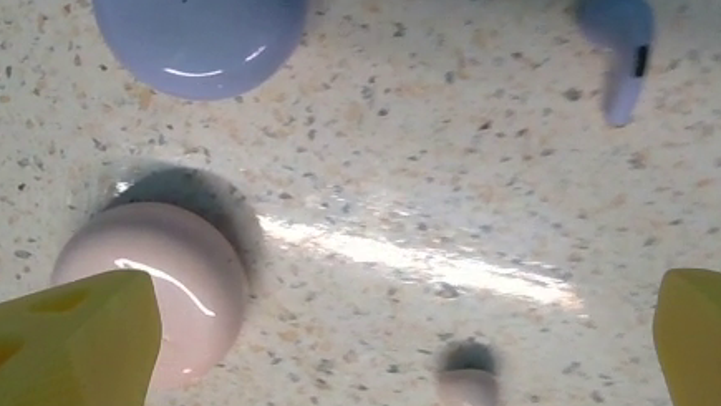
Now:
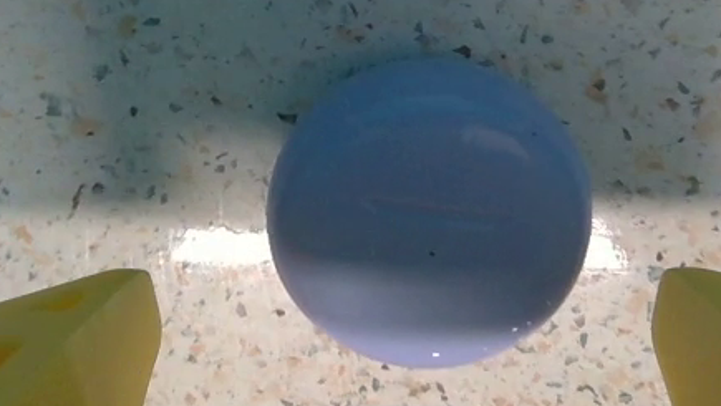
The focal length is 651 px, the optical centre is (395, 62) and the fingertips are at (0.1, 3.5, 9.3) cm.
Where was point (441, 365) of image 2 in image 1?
[192, 95]
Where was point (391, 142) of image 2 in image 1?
out of view
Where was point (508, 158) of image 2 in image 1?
out of view
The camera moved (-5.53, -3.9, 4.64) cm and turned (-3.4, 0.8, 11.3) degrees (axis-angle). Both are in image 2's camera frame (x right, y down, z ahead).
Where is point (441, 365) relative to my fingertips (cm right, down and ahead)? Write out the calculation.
Match in image 1: (192, 95)
Lens distortion: small
Corrected for the turn = (192, 95) rotated by (3.4, -0.8, -11.3) degrees = (189, 97)
Parallax in y = 97 − 365 = -268 px
Pixels from centre = 97 − 62 = 35 px
Depth = (focal length × move down − pixels from centre × move ahead) / parallax = (651 × (-3.9) − 35 × 4.64) / (-268) = (-2538.9 − 162.4) / (-268) = -2701.3 / (-268) = 10.1 cm
Right of the camera = (x − centre x) × depth / focal length = (441 − 395) × 10.1 / 651 = 0.7 cm
Down from the camera = (y − centre y) × depth / focal length = (365 − 62) × 10.1 / 651 = 4.7 cm
From the fingertips = (right, down, depth) − fingertips = (0.7, 4.7, 10.1) − (0.1, 3.5, 9.3) = (0.6, 1.2, 0.8) cm
Between the fingers? maybe
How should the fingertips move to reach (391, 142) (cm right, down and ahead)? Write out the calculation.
Match in image 1: out of view, so can't triangulate
Depth ≈ 9.2 cm
Right of the camera = (x − centre x) × depth / focal length = (391 − 395) × 9.2 / 651 = -0.1 cm
Down from the camera = (y − centre y) × depth / focal length = (142 − 62) × 9.2 / 651 = 1.1 cm
From the fingertips = (right, down, depth) − fingertips = (-0.1, 1.1, 9.2) − (0.1, 3.5, 9.3) = (-0.2, -2.4, -0.1) cm
Between the fingers? no
